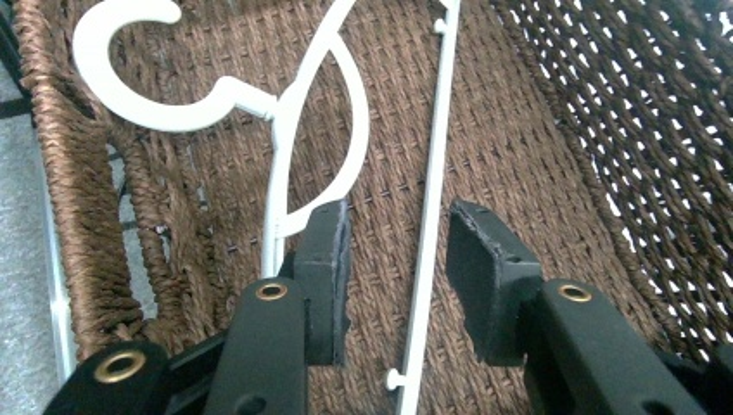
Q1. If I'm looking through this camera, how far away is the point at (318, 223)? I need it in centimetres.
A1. 9.4 centimetres

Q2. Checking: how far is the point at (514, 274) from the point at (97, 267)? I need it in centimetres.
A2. 11.6 centimetres

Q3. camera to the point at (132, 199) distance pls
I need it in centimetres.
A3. 16.2 centimetres

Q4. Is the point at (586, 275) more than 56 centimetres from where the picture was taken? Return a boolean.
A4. False

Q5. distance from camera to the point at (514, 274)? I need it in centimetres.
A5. 7.5 centimetres

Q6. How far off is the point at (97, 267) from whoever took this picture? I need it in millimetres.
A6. 111 millimetres

